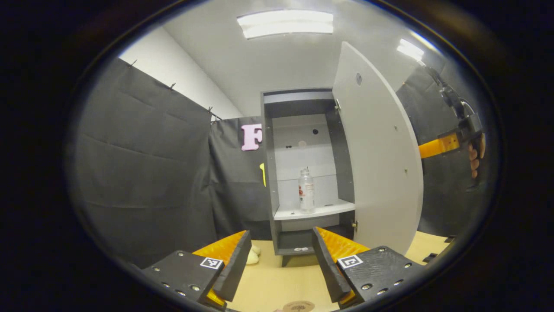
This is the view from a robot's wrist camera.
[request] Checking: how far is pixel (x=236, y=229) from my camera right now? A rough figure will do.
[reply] 1.10 metres
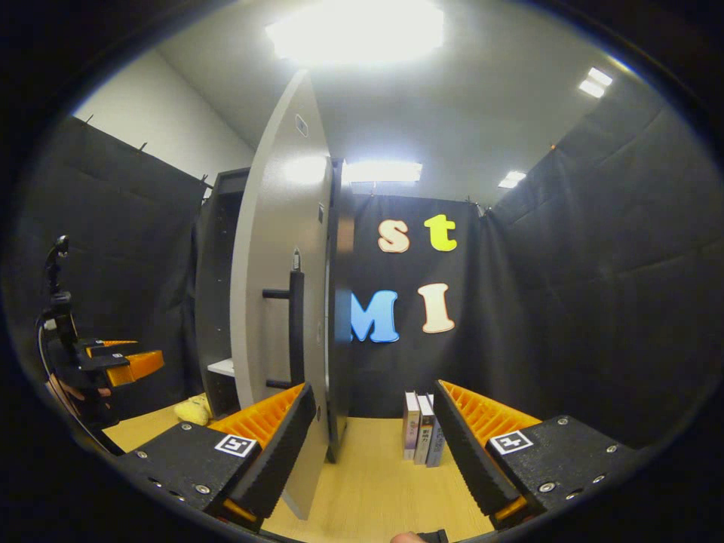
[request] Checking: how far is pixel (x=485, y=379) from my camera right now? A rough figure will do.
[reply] 0.83 metres
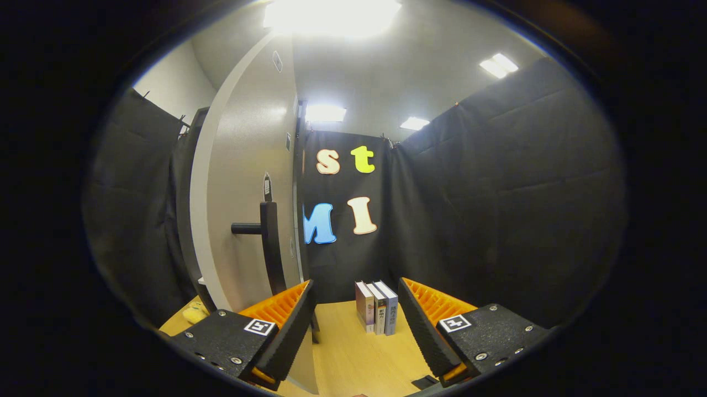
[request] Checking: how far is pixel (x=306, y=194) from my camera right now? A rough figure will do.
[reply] 1.03 metres
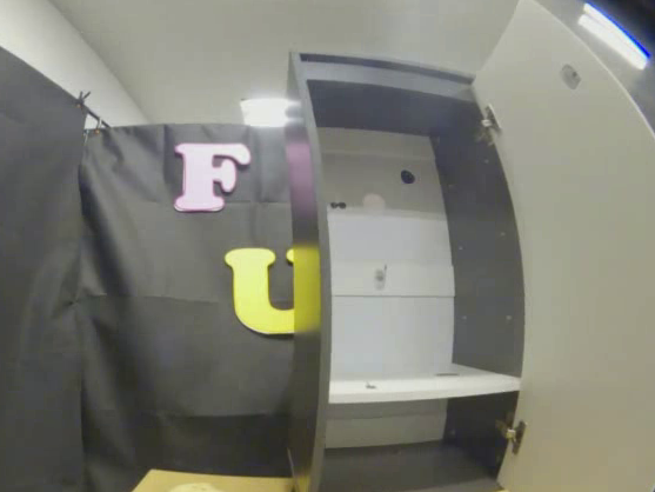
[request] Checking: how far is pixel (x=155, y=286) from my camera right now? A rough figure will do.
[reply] 1.20 metres
